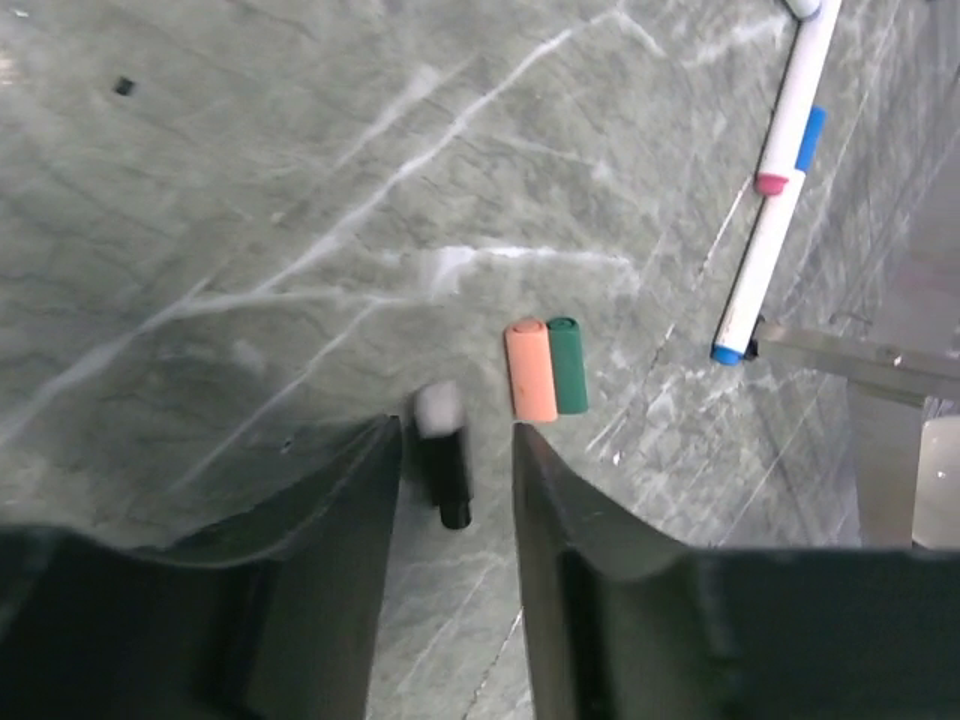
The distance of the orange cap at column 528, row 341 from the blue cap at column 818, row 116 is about eight inches.
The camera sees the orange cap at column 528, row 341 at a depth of seven inches.
